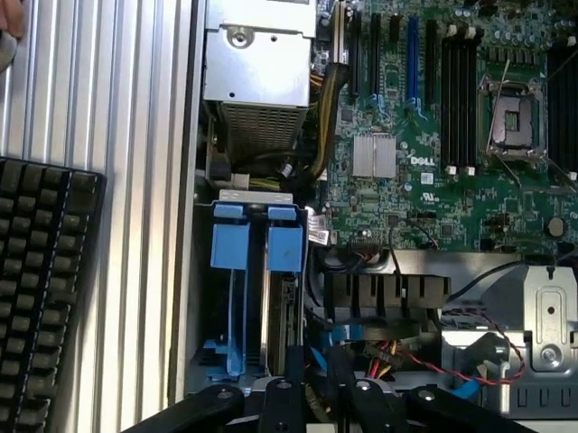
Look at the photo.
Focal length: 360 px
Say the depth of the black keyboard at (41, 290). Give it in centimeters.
Roughly 32cm from the viewpoint.
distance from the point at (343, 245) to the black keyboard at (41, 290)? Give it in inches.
roughly 11in
